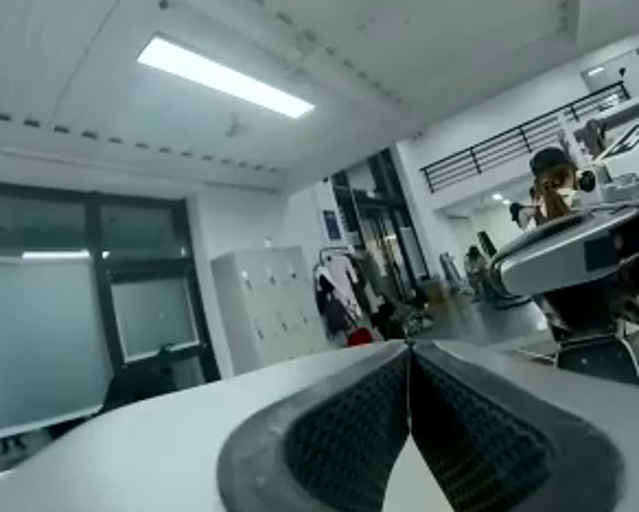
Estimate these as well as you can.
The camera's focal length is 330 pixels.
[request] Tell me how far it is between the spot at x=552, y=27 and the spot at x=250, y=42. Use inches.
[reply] approx 109.9 inches
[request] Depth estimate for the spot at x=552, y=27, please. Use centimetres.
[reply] About 211.2 centimetres.
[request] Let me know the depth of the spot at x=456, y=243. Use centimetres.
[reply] Approximately 506.3 centimetres.
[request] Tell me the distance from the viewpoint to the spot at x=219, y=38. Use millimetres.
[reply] About 1886 millimetres.
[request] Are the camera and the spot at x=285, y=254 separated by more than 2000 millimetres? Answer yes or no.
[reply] Yes
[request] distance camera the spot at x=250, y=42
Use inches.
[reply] It's roughly 78.1 inches from the lens.
